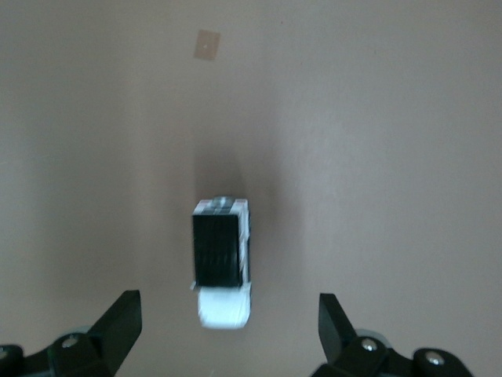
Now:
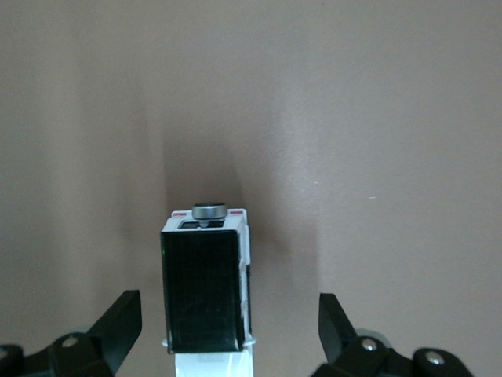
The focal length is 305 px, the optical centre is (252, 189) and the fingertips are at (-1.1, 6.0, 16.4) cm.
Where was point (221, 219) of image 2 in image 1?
[229, 206]
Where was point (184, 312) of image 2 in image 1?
[204, 265]
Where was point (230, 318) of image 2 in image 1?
[233, 268]
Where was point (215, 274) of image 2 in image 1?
[224, 243]
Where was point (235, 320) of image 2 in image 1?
[236, 270]
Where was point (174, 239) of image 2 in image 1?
[199, 219]
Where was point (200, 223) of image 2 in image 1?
[215, 209]
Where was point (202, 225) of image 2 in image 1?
[217, 211]
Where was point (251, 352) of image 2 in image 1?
[248, 295]
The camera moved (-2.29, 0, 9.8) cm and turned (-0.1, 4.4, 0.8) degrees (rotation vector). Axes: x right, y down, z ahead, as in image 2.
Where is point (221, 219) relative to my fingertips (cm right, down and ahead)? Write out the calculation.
In image 1: (229, 206)
Lens distortion: small, but the point shifts too little to triangulate reliably
Estimated depth ≈ 16.4 cm
Right of the camera = (x - centre x) * depth / focal length = (221 - 252) * 16.4 / 305 = -1.7 cm
Down from the camera = (y - centre y) * depth / focal length = (219 - 189) * 16.4 / 305 = 1.6 cm
Offset = (right, down, depth) - fingertips = (-1.7, 1.6, 16.4) - (-1.1, 6.0, 16.4) = (-0.6, -4.4, 0.0) cm
Between the fingers? no
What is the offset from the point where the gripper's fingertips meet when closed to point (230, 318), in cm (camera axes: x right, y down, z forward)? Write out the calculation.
In image 1: (233, 268)
Lens distortion: small
Without the rotation = (233, 268) rotated by (0.1, -4.4, -0.8) degrees = (210, 268)
Disparity in y = 268 - 318 = -50 px
Pixels from centre = 268 - 189 = 79 px
Depth = (focal length * move down - pixels from centre * move ahead) / disparity = (305 * 0 - 79 * 9.8) / (-50) = (0 - 774.2) / (-50) = -774.2 / (-50) = 15.5 cm
Right of the camera = (x - centre x) * depth / focal length = (230 - 252) * 15.5 / 305 = -1.1 cm
Down from the camera = (y - centre y) * depth / focal length = (318 - 189) * 15.5 / 305 = 6.6 cm
Offset = (right, down, depth) - fingertips = (-1.1, 6.6, 15.5) - (-1.1, 6.0, 16.4) = (0.0, 0.6, -0.9) cm
Between the fingers? yes
